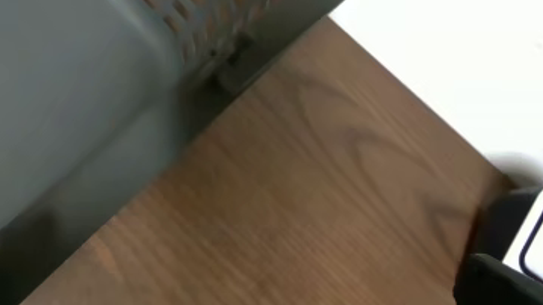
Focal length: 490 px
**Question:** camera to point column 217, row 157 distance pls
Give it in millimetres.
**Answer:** About 453 mm from the camera.

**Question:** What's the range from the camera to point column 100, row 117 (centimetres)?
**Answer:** Its depth is about 37.5 cm.

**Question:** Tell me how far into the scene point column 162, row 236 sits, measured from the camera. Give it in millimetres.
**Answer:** About 413 mm.

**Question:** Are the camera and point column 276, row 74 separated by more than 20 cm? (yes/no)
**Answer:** Yes

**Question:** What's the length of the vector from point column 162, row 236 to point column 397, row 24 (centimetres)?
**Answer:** Around 32.1 cm, point to point.

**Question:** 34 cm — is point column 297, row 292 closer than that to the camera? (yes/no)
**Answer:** No

